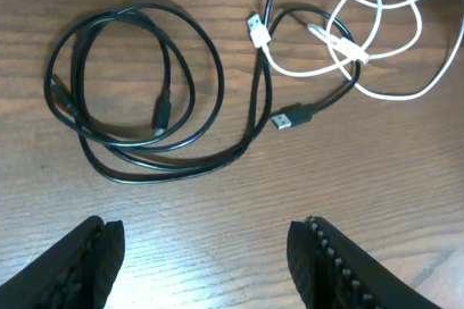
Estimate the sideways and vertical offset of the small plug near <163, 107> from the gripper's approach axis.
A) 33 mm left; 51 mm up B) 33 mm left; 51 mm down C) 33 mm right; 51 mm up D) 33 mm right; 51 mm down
B) 33 mm left; 51 mm down
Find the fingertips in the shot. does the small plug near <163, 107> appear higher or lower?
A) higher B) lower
A) higher
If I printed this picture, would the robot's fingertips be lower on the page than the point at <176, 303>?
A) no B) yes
A) no
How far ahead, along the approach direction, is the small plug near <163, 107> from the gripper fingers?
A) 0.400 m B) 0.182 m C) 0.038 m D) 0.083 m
B) 0.182 m
